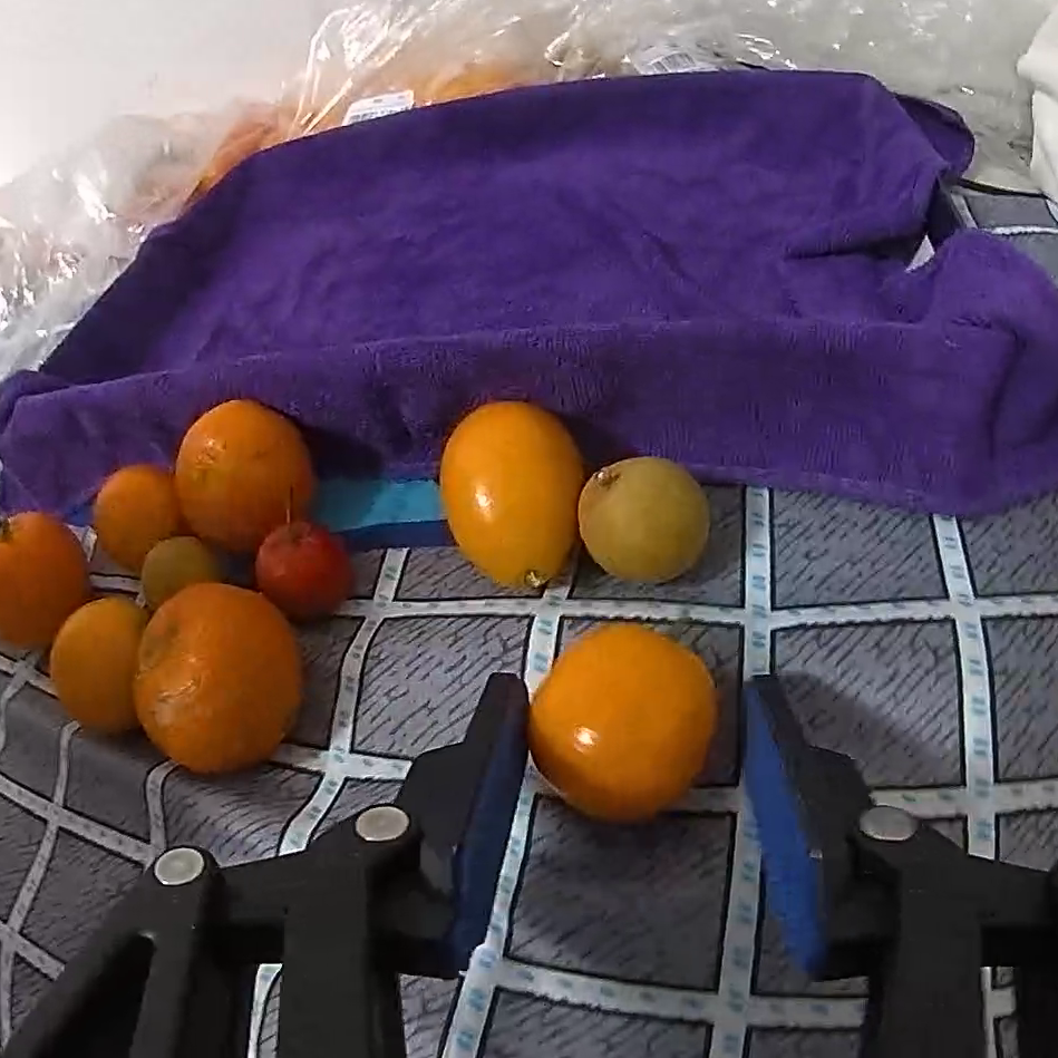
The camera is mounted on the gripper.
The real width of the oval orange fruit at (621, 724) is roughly 3 cm.
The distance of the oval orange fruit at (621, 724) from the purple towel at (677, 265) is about 16 cm.
